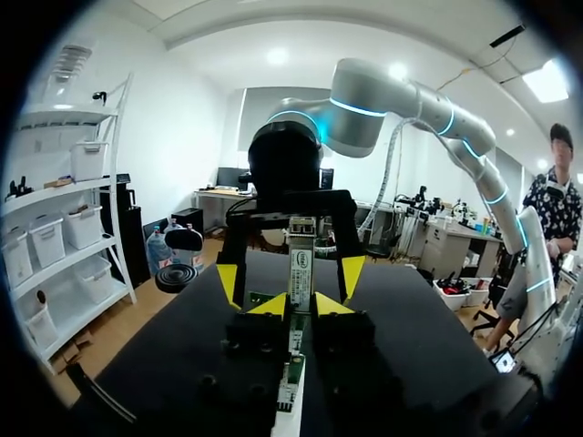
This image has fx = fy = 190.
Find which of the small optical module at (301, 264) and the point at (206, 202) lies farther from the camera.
the point at (206, 202)

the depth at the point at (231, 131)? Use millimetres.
2895 mm

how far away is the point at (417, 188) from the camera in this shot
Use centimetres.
265.8 cm

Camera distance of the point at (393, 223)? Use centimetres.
242.7 cm

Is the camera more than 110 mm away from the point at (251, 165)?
yes

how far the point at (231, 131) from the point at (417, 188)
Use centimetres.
325.6 cm

